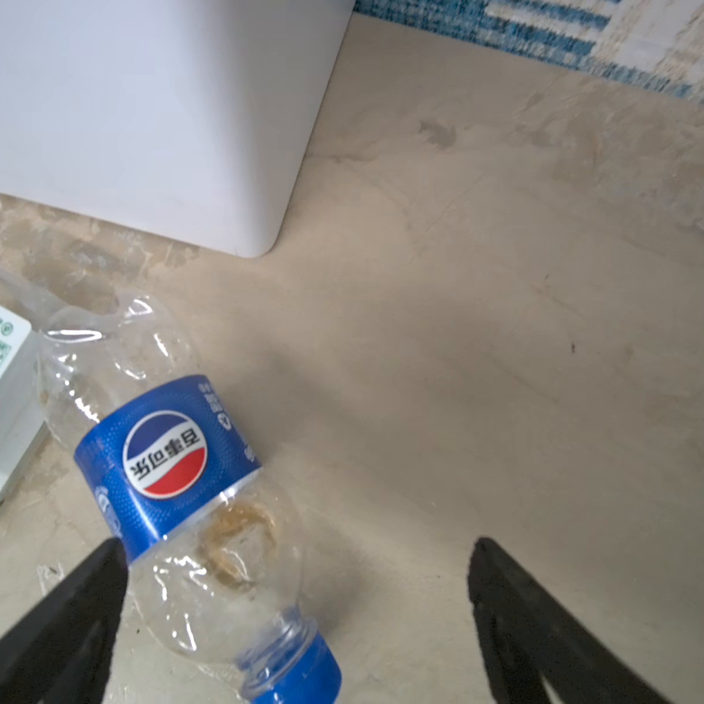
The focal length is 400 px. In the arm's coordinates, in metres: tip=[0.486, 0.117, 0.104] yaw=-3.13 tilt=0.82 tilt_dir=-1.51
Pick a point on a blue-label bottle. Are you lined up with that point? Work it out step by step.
Blue-label bottle: at (169, 450)
Spot straight below the gripper: (304, 541)
Gap right in the image ~ -0.043 m
Gap up in the image ~ 0.029 m
Image right, in the arm's axes = (cos(yaw), sin(yaw)) = (cos(-3.13), sin(-3.13)) = (-1.000, -0.012)
Image up, in the arm's axes = (-sin(yaw), cos(yaw)) = (0.012, -1.000)
Move = gap right * image right + gap up * image up = -0.043 * (-1.000, -0.012) + 0.029 * (0.012, -1.000) = (0.043, -0.028) m
New position = tip + move = (0.486, 0.117) + (0.043, -0.028) = (0.529, 0.089) m
Distance to move = sqrt(0.043**2 + (-0.028)**2) = 0.051 m
Lined up (within 0.02 m)? 0.051 >= 0.02, so no
